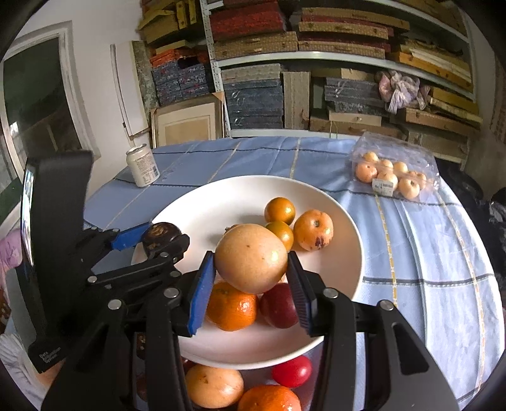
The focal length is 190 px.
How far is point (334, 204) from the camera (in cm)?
22.7
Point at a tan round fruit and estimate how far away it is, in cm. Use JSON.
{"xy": [250, 256], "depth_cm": 10.1}
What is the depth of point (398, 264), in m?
0.177
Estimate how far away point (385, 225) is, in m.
0.228
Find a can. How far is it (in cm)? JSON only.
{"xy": [141, 163], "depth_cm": 37.4}
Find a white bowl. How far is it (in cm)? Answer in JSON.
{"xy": [220, 204], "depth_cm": 28.8}
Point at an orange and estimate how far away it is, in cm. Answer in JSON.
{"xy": [231, 309], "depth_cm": 13.2}
